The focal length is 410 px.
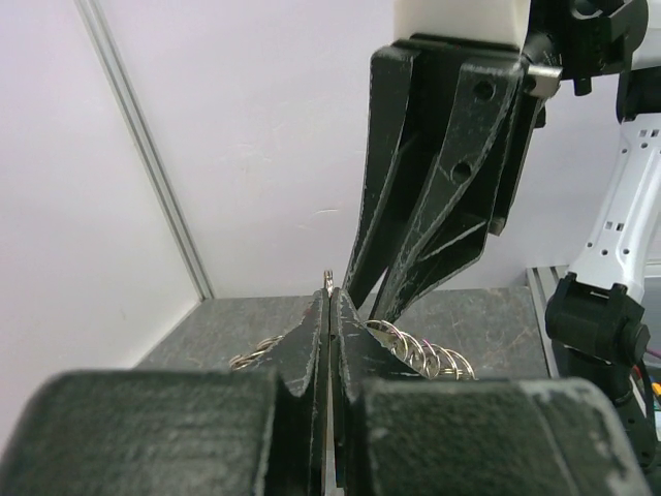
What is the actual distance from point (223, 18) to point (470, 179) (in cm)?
70.3

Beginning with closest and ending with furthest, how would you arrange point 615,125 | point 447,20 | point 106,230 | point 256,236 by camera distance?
point 447,20 → point 615,125 → point 106,230 → point 256,236

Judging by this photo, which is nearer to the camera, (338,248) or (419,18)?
(419,18)

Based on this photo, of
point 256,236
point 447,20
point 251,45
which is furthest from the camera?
point 256,236

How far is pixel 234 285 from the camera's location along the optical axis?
3.183ft

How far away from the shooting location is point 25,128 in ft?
2.10

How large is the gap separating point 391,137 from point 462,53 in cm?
4.4

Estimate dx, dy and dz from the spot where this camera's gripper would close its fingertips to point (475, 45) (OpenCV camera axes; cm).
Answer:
(6.1, -10.5, 2.2)

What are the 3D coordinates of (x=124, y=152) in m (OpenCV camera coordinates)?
(-0.429, -0.197, 0.813)

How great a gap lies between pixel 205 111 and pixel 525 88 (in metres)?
0.74

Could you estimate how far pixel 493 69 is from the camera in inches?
5.97

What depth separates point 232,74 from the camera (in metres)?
0.75

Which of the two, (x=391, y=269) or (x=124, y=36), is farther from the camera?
(x=124, y=36)

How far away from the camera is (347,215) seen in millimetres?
807

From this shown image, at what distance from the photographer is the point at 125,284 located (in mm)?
796

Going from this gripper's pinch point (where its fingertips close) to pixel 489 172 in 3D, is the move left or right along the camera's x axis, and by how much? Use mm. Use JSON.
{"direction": "right", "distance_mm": 71}

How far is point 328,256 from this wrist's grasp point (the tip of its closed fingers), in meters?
0.71

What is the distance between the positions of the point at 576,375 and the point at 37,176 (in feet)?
2.71

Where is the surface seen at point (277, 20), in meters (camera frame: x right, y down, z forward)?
(-0.100, -0.390, 0.683)

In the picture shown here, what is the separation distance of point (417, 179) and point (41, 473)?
0.19 meters

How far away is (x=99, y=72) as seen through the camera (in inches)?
30.32

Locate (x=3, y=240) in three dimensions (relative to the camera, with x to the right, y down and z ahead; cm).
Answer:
(-50.0, -1.4, 60.1)

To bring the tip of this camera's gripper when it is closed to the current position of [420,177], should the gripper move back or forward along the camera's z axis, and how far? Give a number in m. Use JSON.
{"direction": "forward", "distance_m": 0.053}

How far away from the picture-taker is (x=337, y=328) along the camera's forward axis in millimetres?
109

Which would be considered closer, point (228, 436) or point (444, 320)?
point (228, 436)

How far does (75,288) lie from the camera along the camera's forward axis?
0.70 metres

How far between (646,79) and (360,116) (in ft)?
1.35
